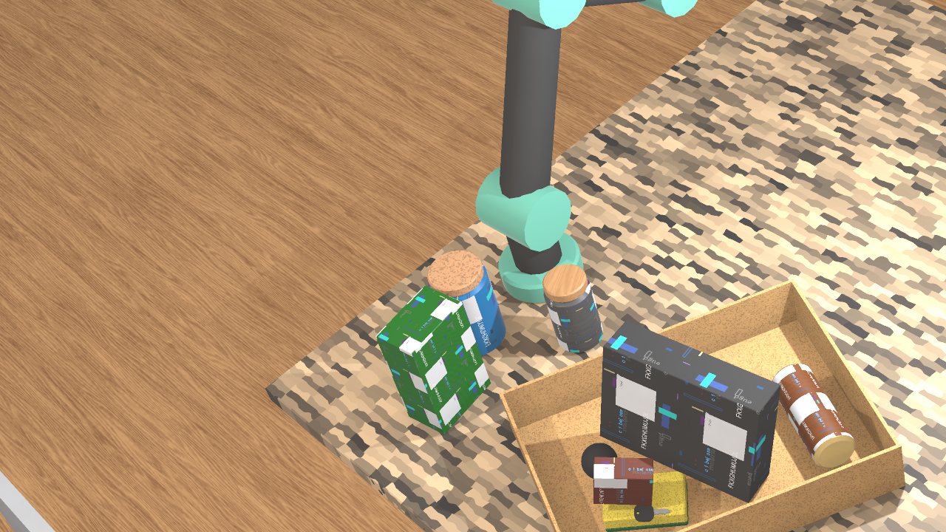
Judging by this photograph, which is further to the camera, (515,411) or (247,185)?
(247,185)

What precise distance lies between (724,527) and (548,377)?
31.8 cm

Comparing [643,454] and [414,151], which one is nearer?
[643,454]

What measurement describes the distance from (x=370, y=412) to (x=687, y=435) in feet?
1.562

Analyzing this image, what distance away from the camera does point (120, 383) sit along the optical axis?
3.448m

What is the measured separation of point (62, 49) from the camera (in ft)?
14.332

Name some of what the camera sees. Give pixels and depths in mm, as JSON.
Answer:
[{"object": "jar", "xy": [572, 308], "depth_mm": 2175}]

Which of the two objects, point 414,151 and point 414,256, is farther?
point 414,151

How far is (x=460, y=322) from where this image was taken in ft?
7.031

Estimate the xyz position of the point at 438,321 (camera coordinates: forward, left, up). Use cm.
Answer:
(211.4, 4.3, -7.0)

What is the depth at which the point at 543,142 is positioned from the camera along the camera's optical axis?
7.192ft

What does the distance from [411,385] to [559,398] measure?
0.190 meters

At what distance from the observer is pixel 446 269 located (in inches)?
87.25

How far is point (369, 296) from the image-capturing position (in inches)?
135.87

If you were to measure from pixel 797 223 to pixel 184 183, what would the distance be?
1.905 metres

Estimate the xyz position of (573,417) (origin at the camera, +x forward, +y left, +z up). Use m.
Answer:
(2.162, -0.129, -0.194)

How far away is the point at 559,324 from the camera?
2204 millimetres

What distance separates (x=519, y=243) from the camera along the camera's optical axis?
7.465 feet
